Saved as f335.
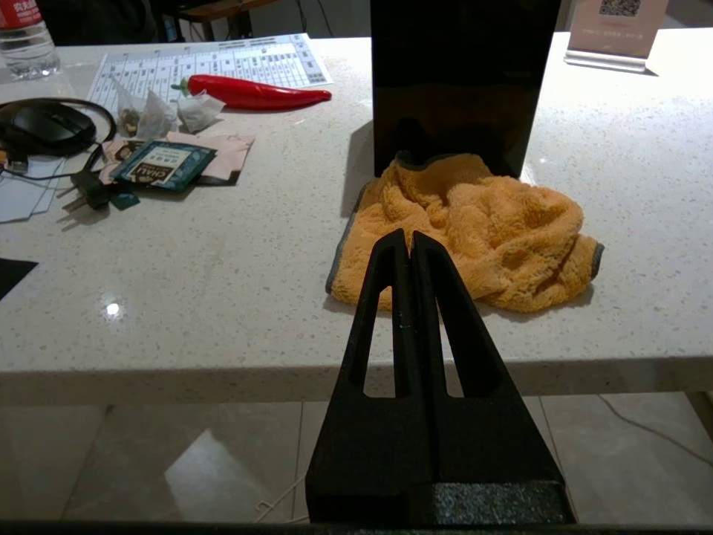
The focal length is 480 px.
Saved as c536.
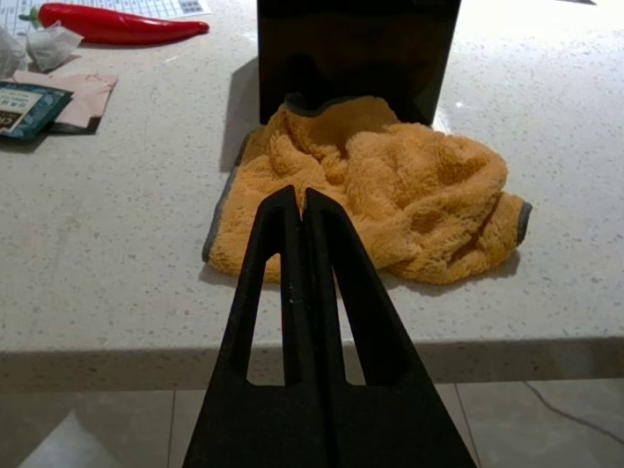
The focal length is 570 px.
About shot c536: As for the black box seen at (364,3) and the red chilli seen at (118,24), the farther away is the red chilli.
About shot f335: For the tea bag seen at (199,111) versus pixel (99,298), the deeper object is the tea bag seen at (199,111).
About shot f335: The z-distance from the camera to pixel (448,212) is 37.1 cm.
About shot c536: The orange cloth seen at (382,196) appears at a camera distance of 35.9 cm.
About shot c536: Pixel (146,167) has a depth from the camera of 40.2 cm.
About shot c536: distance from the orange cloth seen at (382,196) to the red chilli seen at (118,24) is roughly 34.0 cm
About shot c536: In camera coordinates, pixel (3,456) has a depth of 110.3 cm.
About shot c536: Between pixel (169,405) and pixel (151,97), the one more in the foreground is pixel (151,97).
